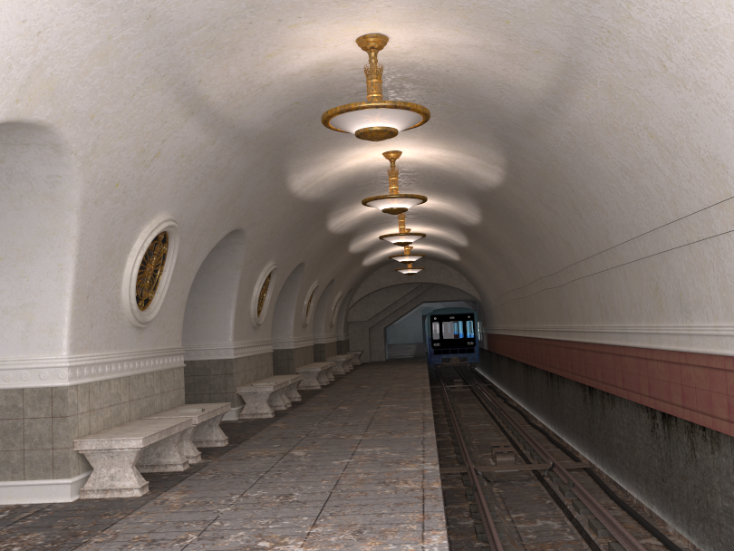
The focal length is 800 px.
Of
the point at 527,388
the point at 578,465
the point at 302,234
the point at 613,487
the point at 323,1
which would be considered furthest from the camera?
the point at 527,388

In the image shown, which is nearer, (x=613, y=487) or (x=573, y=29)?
(x=573, y=29)

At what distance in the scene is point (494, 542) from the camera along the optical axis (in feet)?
26.1

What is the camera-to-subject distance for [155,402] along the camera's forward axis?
9.11 m

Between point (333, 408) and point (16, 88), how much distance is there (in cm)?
967

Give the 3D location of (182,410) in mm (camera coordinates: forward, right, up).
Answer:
(9105, -2073, -1524)

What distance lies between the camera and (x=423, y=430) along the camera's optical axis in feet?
34.1

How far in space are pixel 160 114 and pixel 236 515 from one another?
3408 millimetres

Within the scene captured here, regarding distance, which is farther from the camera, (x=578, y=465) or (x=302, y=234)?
(x=302, y=234)

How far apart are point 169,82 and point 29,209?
1547 mm

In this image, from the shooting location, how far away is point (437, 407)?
2341 cm

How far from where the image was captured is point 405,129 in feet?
24.6

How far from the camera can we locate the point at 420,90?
9.02 m

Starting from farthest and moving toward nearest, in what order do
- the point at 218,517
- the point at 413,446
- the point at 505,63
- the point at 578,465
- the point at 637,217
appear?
1. the point at 578,465
2. the point at 413,446
3. the point at 637,217
4. the point at 505,63
5. the point at 218,517

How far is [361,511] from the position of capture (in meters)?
5.91

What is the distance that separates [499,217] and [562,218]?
153 inches

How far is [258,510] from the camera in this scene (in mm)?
6123

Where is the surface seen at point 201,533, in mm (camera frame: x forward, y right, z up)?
(5510, -1125, -1756)

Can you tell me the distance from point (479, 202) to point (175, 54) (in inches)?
372

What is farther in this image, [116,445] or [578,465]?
[578,465]

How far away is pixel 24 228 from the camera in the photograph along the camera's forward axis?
6.77 m

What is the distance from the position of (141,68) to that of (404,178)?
8696mm

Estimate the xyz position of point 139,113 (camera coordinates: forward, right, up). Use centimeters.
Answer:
(665, -187, 133)
